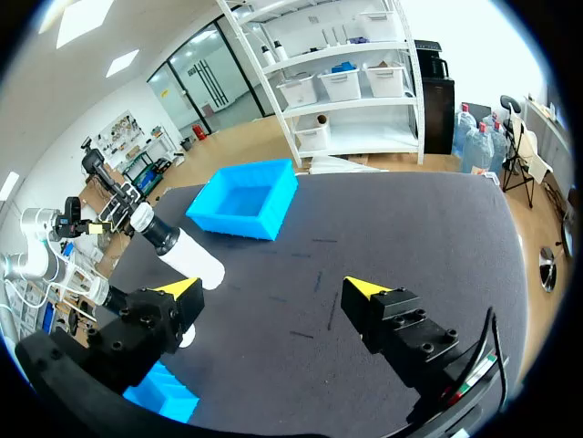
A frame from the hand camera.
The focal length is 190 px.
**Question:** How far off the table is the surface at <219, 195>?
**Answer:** Its height is 2.6 cm.

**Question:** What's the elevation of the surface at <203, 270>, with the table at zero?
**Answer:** Its height is 5.4 cm.

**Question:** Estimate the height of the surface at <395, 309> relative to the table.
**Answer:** Its height is 19.3 cm.

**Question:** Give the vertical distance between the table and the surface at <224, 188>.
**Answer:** Its height is 2.7 cm.

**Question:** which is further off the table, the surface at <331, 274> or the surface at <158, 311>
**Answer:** It's the surface at <158, 311>.

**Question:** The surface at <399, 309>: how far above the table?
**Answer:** Its height is 19.2 cm.

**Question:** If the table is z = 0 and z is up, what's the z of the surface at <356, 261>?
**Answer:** It's 0.0 cm up.

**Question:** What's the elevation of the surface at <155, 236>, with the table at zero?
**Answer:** Its height is 16.0 cm.

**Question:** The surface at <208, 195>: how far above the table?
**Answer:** It's 5.4 cm up.

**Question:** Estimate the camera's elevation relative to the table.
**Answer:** The camera is at 27.7 cm.

